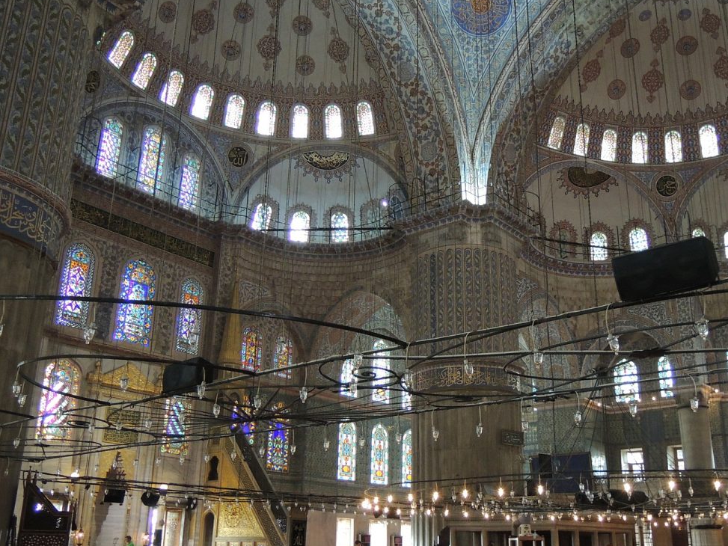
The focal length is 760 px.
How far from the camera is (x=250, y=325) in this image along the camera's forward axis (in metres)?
21.4

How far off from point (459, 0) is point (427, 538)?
13.5 m

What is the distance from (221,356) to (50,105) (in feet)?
33.2

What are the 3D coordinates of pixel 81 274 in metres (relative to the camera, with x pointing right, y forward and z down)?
(-6.71, 18.34, 0.04)

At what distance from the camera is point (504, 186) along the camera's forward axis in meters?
19.9

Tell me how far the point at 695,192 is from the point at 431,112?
957 cm

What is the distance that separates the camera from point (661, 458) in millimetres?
23340

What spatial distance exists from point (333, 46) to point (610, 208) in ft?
33.3

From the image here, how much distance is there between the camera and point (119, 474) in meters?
17.2

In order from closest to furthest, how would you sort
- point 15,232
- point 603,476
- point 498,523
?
point 15,232 → point 603,476 → point 498,523

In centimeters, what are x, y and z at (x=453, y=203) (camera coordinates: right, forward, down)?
(225, 1901, -173)

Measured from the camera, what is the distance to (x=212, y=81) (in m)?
21.9

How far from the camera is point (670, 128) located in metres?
23.7

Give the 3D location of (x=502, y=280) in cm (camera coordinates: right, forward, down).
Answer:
(344, 1868, 18)

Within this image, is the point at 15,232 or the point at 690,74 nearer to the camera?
the point at 15,232

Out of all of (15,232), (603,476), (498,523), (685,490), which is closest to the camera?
(15,232)

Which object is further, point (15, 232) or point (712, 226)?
point (712, 226)

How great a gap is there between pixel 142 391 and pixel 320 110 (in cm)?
982

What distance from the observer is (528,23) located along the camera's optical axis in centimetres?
1920

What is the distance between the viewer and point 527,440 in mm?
25039

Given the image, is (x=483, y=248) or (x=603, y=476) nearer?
(x=603, y=476)

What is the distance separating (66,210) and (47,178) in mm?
520

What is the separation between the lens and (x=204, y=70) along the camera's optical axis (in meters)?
21.7
